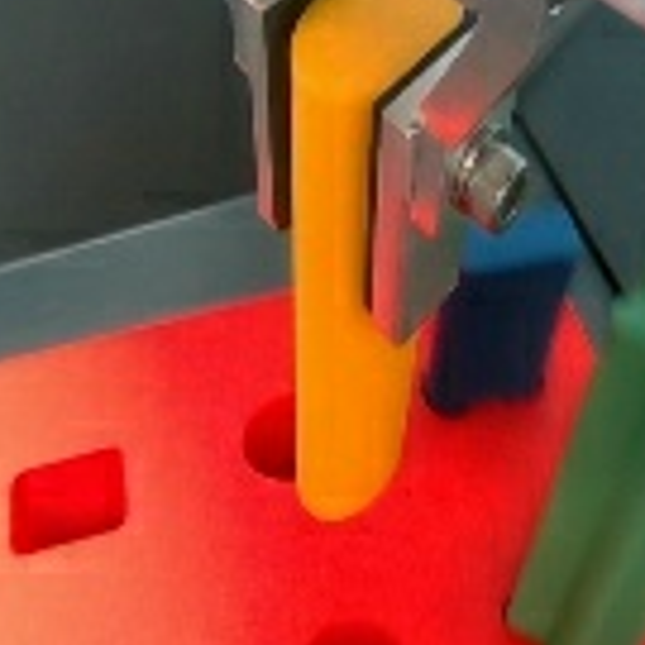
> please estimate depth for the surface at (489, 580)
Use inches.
Around 8.7in.
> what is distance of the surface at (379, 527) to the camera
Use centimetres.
About 23.1cm.
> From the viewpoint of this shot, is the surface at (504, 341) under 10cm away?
no
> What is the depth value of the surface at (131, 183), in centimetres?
Somewhere near 35.8cm.
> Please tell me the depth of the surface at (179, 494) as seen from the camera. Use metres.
About 0.236m.
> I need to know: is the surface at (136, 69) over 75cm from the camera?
no
